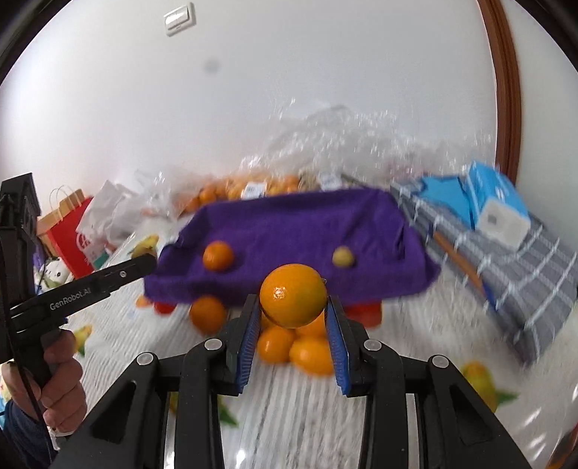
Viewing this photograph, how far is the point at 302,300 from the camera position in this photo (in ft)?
0.337

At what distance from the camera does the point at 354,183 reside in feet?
1.339

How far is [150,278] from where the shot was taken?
25.3cm

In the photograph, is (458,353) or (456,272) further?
(456,272)

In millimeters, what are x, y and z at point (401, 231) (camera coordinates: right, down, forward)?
(138, -5, 259)

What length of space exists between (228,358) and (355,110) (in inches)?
20.63

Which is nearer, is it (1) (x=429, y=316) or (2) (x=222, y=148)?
(1) (x=429, y=316)

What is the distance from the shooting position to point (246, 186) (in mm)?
490

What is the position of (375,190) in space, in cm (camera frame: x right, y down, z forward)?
(14.4, -7.4, 36.0)

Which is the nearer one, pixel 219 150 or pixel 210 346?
pixel 210 346

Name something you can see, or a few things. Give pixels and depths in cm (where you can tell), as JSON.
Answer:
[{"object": "purple cloth", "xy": [300, 232], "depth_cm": 34.9}, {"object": "bench", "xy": [289, 399], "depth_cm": 15.2}, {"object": "grey checked fabric", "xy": [531, 273]}, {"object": "crinkled clear plastic bag", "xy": [326, 139]}, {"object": "small yellowish round fruit", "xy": [343, 257], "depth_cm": 25.9}]

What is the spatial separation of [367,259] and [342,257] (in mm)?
36

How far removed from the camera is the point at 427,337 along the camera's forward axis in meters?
0.171

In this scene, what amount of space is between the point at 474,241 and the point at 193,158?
63.5 cm

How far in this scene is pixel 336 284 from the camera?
21.7cm

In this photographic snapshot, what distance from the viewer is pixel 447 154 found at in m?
0.413

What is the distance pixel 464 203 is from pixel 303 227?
274 millimetres

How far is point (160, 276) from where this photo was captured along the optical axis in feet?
0.871
